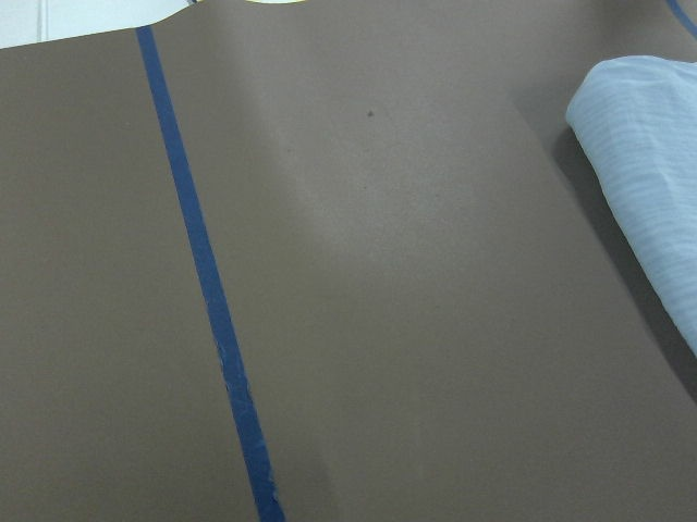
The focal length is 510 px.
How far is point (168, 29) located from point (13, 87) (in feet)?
0.337

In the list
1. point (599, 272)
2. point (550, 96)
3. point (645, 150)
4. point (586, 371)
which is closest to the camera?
point (586, 371)

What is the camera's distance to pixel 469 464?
227 millimetres

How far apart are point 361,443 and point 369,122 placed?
0.632ft

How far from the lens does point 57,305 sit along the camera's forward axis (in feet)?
0.806

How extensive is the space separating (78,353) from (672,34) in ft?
1.520

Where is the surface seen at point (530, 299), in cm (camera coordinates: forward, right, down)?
(26.9, 9.6, 1.9)

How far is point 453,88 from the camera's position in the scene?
0.339 m

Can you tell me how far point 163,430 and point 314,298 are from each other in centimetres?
9.2

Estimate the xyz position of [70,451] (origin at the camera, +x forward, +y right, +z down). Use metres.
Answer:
(0.216, -0.119, 0.080)

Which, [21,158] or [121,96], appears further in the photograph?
[121,96]

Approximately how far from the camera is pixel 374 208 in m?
0.288

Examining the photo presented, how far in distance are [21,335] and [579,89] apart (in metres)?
0.342

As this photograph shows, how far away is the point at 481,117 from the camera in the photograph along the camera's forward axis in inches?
12.97

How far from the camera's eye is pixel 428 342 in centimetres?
25.2

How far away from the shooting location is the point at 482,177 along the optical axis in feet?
1.004

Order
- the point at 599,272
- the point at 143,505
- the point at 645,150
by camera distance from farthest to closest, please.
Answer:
the point at 645,150, the point at 599,272, the point at 143,505

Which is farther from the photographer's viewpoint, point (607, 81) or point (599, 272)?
point (607, 81)

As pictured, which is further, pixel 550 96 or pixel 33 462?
pixel 550 96

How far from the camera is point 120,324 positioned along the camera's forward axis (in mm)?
244

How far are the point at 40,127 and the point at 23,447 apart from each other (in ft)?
0.596

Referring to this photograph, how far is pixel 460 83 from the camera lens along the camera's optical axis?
342 mm

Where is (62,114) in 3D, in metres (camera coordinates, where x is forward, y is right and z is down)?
(0.300, -0.170, -0.089)
